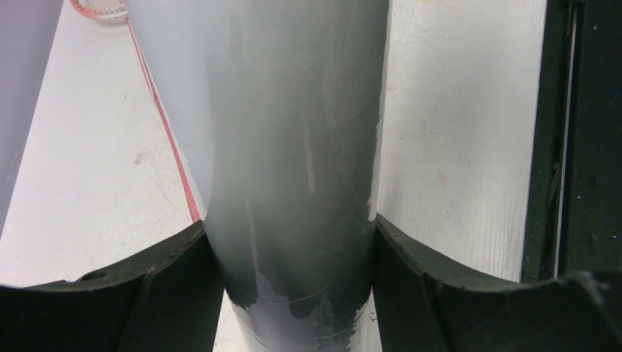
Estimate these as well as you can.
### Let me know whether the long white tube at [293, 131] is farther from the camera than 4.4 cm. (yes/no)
yes

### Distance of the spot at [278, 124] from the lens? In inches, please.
The spot at [278, 124] lies at roughly 3.0 in from the camera.

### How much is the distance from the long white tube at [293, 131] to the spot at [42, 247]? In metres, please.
The distance of the long white tube at [293, 131] from the spot at [42, 247] is about 0.563 m.

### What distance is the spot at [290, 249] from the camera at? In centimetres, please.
The distance from the camera to the spot at [290, 249] is 9.5 cm.

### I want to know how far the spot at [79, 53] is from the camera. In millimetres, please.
In this image, the depth of the spot at [79, 53] is roughly 504 mm.

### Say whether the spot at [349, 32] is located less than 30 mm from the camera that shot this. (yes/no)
no

